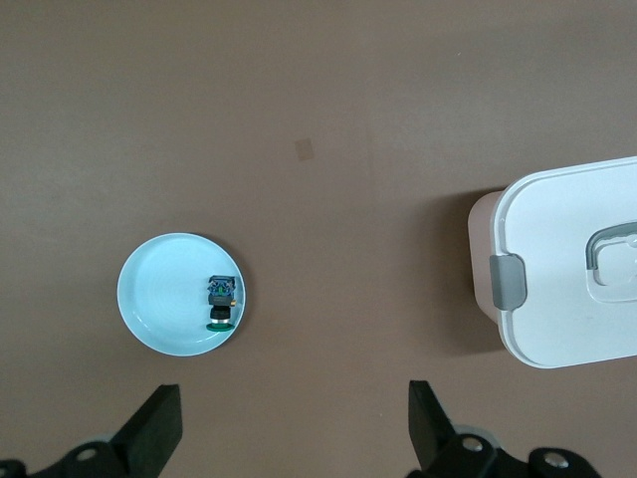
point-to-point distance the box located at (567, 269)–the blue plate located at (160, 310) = 55.1 cm
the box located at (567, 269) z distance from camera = 44.8 cm
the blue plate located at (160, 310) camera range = 57.9 cm
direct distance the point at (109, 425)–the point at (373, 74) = 67.1 cm
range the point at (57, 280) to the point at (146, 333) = 15.4 cm
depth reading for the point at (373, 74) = 55.9 cm
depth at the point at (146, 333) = 57.7 cm
